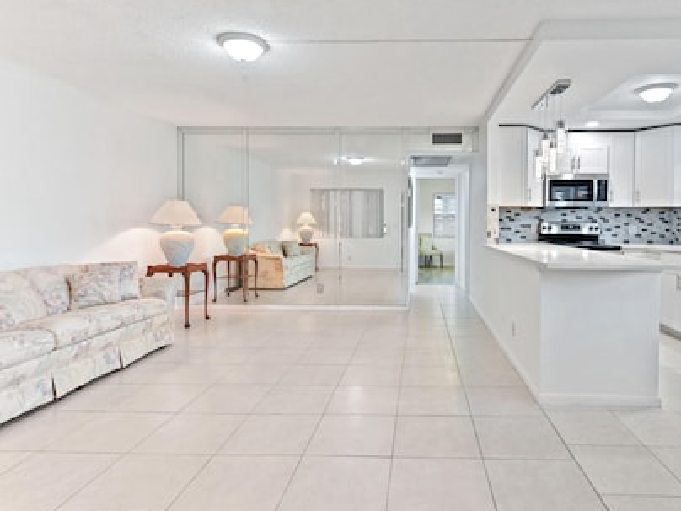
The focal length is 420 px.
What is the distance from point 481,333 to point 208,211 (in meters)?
4.19

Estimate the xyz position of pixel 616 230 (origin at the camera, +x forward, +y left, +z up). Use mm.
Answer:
(4913, -3564, 325)

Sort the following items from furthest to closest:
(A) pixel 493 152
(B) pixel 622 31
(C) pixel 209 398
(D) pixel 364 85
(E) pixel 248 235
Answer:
(E) pixel 248 235 → (A) pixel 493 152 → (D) pixel 364 85 → (C) pixel 209 398 → (B) pixel 622 31

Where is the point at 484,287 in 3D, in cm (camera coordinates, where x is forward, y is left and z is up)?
(484, -175, -37)

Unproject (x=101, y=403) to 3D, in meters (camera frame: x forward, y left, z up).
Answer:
(3.12, 1.52, -0.96)

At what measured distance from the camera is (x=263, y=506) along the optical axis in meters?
1.90

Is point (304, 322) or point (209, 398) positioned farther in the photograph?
point (304, 322)

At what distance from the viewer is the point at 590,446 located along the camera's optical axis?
2.14 m

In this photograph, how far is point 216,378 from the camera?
3470 millimetres

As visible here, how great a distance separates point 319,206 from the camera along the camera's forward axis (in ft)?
20.5

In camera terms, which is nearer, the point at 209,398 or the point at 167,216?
the point at 209,398

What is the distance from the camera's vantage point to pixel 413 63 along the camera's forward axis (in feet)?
10.7

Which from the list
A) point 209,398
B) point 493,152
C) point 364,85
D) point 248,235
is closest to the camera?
point 209,398

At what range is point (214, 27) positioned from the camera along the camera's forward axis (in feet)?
9.48

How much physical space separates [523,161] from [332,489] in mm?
4118

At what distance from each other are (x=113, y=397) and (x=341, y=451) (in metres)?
1.79

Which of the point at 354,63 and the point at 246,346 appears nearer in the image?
the point at 354,63

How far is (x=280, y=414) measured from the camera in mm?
2775

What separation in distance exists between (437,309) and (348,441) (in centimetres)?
354

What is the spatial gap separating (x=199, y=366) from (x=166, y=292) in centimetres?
108

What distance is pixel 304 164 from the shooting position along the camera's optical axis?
20.3 feet

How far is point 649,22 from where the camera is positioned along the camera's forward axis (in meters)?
2.24

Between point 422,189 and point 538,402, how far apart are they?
326 inches
